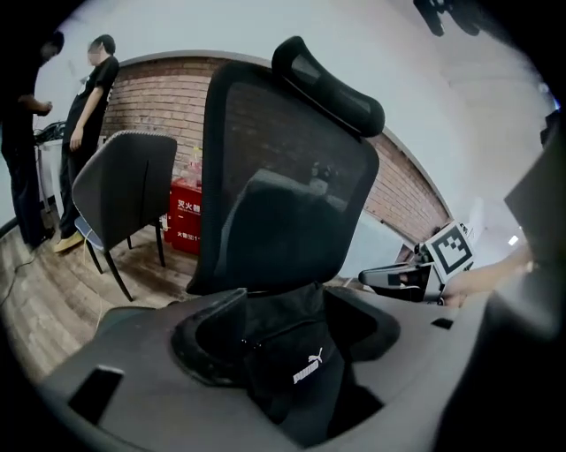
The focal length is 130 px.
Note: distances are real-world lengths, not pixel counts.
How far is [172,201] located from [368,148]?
1.066 metres

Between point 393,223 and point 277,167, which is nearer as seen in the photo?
point 277,167

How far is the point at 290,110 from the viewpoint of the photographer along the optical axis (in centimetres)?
23.1

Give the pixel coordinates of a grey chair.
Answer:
(123,185)

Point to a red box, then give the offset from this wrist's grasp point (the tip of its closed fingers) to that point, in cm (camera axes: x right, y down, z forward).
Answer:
(186, 217), offset (-65.6, -9.8, 66.3)

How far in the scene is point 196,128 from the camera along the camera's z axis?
69.5 cm

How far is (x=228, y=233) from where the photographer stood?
25.1 centimetres

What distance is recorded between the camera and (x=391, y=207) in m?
1.155

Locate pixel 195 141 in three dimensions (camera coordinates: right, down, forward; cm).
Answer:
(-61.1, -57.4, 73.4)

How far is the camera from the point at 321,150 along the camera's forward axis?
28.6 cm

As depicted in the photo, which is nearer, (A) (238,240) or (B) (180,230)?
(A) (238,240)

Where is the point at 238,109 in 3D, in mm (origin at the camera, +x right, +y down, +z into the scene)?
(-82, -209, 191)

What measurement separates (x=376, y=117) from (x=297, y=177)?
31.5 centimetres

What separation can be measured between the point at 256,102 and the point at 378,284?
39.2 cm

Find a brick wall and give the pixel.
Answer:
(159, 102)

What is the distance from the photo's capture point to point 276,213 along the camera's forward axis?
0.924 feet

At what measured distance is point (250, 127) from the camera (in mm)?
213

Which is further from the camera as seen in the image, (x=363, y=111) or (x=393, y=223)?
(x=393, y=223)

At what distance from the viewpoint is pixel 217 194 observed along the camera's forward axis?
8.55 inches

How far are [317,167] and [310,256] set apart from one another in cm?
23.2
